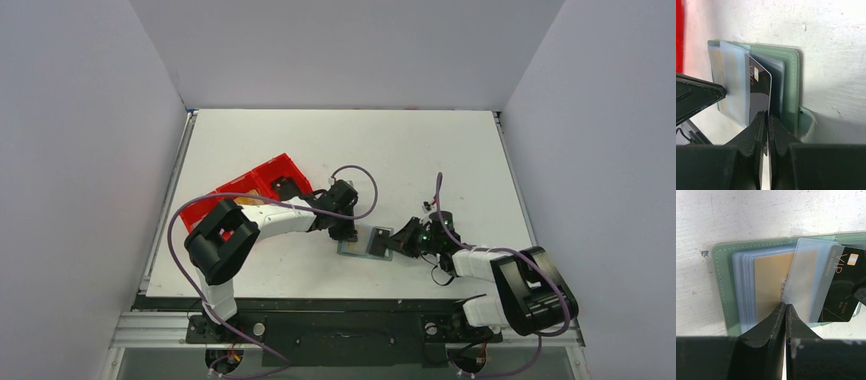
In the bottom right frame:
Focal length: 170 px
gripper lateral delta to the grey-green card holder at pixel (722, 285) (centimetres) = 4.8 left
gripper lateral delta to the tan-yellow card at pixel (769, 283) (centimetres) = 1.4 left
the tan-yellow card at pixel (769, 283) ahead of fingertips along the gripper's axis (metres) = 0.011
